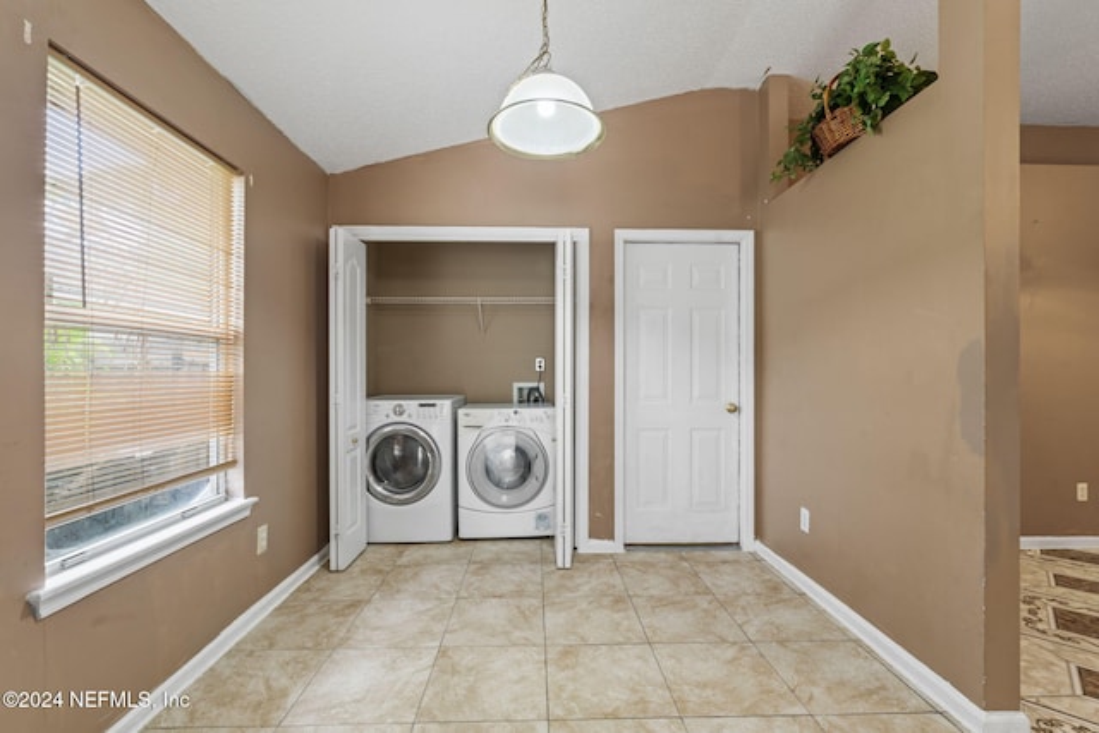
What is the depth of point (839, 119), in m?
2.078
